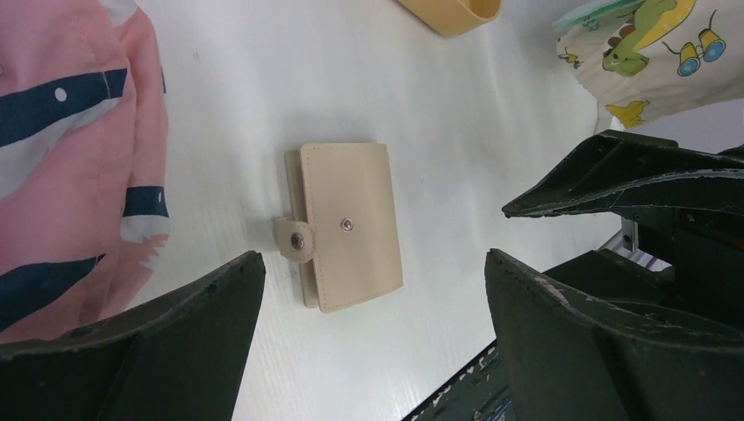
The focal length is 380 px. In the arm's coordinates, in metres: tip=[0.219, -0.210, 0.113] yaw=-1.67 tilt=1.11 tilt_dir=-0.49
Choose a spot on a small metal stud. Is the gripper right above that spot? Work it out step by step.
Small metal stud: at (347, 224)
Going straight down, the gripper lands at: (283, 256)
Gap right in the picture ≈ 0.043 m
Gap up in the picture ≈ 0.019 m
Picture right, in the arm's axes = (cos(yaw), sin(yaw)) = (cos(-1.67), sin(-1.67)) = (-0.099, -0.995)
Picture up, in the arm's axes = (-sin(yaw), cos(yaw)) = (0.995, -0.099)
Move = gap right × picture right + gap up × picture up = 0.043 × (-0.099, -0.995) + 0.019 × (0.995, -0.099) = (0.015, -0.045) m
New position = tip + move = (0.219, -0.210) + (0.015, -0.045) = (0.234, -0.255) m
Distance to move = √(0.015² + (-0.045)²) = 0.047 m
Lined up (within 0.02 m)? 0.047 ≥ 0.02, so no
